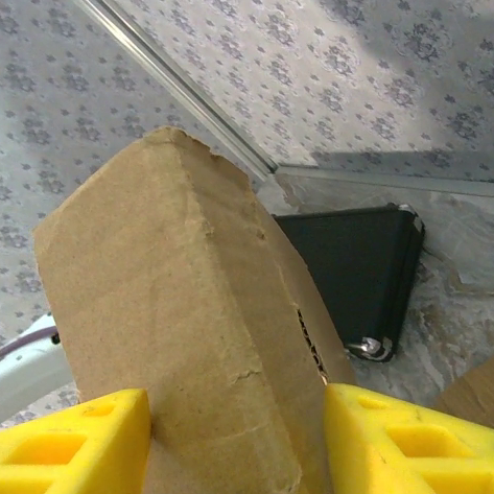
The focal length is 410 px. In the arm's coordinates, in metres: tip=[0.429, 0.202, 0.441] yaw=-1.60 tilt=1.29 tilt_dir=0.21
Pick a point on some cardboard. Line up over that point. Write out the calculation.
Cardboard: at (181, 292)
Where the gripper would land: (236, 405)
Error right in the image ≈ 0.000 m
Error up in the image ≈ 0.021 m
Image right, in the arm's axes = (cos(yaw), sin(yaw)) = (cos(-1.60), sin(-1.60)) = (-0.029, -1.000)
Image up, in the arm's axes = (-sin(yaw), cos(yaw)) = (1.000, -0.029)
Move = error right × image right + error up × image up = 0.000 × (-0.029, -1.000) + 0.021 × (1.000, -0.029) = (0.021, -0.001) m
Goal = tip + move = (0.429, 0.202) + (0.021, -0.001) = (0.450, 0.201) m
Distance to move = √(0.021² + (-0.001)²) = 0.021 m
Lined up to begin with (within 0.02 m)? 0.021 ≥ 0.02, so no
